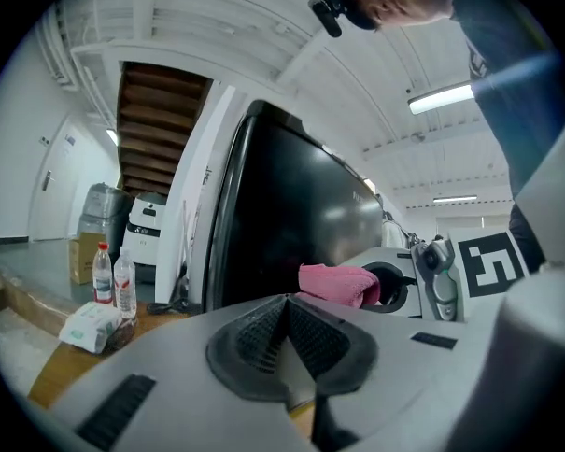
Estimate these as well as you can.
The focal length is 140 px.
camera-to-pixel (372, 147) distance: 2.08 m
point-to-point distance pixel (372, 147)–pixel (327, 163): 2.78 m
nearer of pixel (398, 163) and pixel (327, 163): pixel (327, 163)
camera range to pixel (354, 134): 1.91 m
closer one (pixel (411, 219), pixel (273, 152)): pixel (273, 152)
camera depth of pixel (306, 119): 1.42 m
